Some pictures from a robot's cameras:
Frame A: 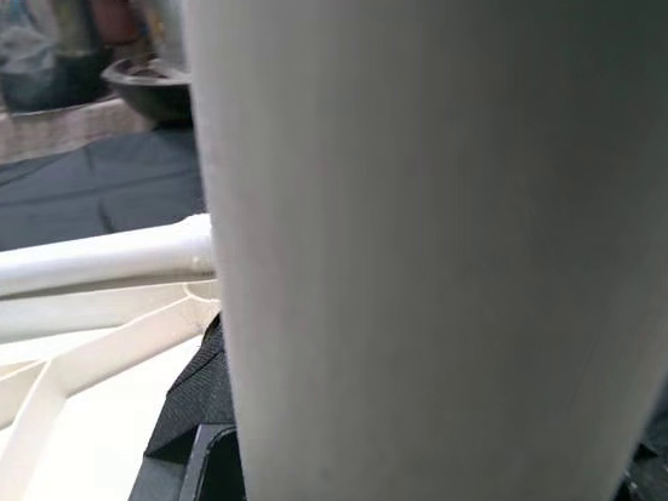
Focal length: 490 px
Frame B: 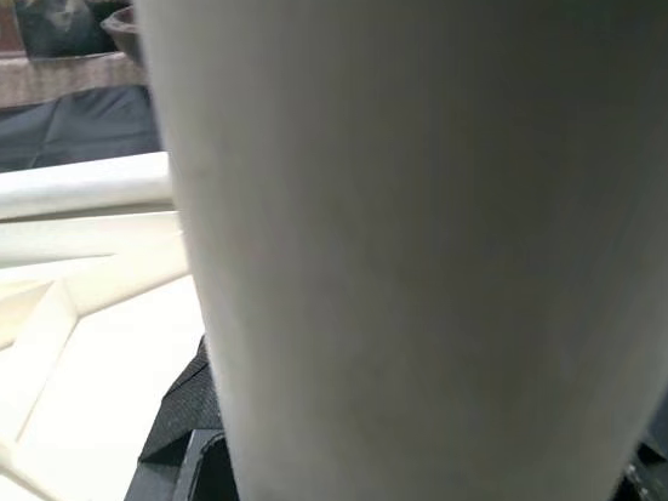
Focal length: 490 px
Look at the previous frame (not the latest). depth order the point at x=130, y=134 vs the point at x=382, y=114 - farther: point at x=130, y=134
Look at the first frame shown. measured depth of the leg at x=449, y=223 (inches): 1.6
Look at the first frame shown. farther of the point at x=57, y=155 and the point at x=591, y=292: point at x=57, y=155
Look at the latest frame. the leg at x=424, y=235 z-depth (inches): 1.7
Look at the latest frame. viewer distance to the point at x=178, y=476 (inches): 2.5
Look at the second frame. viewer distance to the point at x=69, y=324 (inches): 11.7
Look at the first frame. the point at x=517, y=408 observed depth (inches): 2.0
